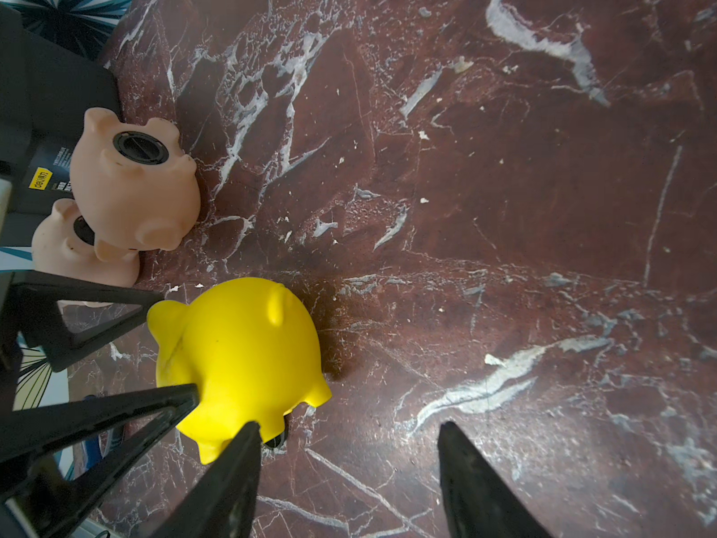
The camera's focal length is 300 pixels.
The distance from the camera to the surface at [412, 371] comes out to 0.208m.
The depth of the surface at [511, 470] is 0.179m.
Checking the surface at [63, 435] against the surface at [625, 187], the farther from the camera turns out to be the surface at [625, 187].
Along the camera's viewing axis, the surface at [460, 36] is 0.190m out.
The surface at [236, 386] lies at roughly 0.171m from the camera.
Straight-line distance, the surface at [412, 371] to the surface at [236, 386]: 0.112m.
